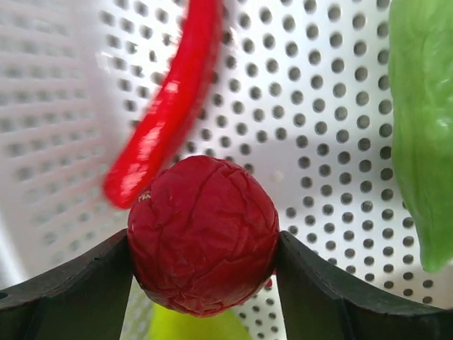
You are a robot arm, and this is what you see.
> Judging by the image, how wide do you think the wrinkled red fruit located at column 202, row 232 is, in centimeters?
Around 5.8 cm across.
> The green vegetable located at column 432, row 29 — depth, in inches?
Approximately 4.7 in.
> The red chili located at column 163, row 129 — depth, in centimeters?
About 17.0 cm.
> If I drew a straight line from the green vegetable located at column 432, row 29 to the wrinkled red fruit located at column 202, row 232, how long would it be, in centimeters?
Roughly 11.1 cm in a straight line.
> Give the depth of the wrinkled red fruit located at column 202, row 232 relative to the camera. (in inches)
Roughly 4.5 in from the viewpoint.
